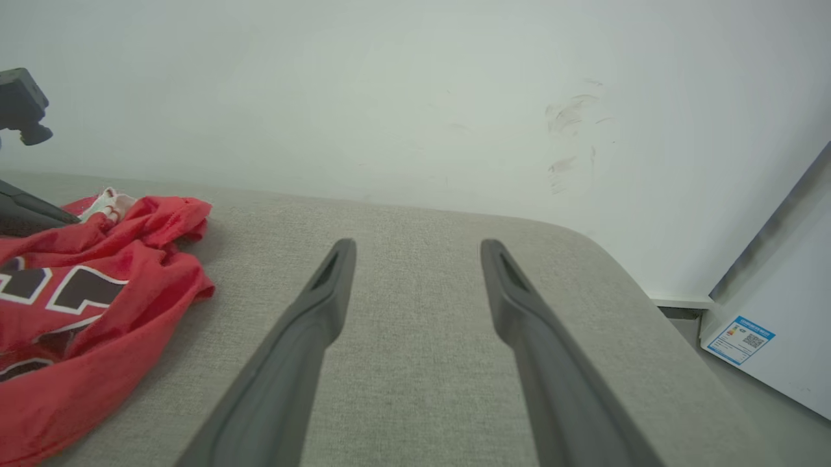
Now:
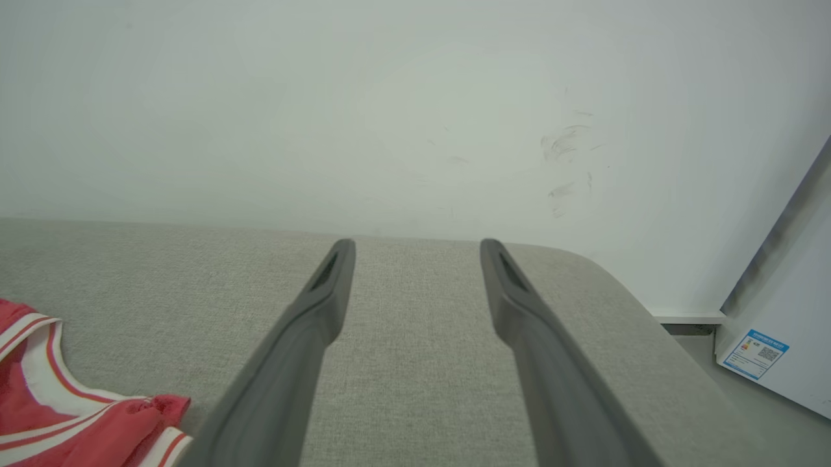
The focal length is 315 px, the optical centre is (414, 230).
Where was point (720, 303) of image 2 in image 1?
[709, 288]
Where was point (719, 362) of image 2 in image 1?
[703, 346]
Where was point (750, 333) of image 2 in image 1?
[737, 320]
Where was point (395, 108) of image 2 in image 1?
[391, 64]
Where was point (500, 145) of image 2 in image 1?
[502, 112]
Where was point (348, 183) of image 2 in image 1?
[338, 145]
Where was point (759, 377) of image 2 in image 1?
[741, 363]
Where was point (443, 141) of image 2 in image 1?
[442, 104]
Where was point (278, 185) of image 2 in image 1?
[262, 144]
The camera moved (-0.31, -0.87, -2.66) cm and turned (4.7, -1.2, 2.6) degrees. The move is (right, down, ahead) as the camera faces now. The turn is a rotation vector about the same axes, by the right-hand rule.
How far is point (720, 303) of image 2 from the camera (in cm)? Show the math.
Match in image 1: (709, 288)
Lens distortion: too large to triangulate
Depth by eye ≈ 76.2 cm
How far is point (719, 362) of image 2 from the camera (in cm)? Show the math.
Match in image 1: (703, 346)
Lens distortion: too large to triangulate
Depth by eye ≈ 70.1 cm
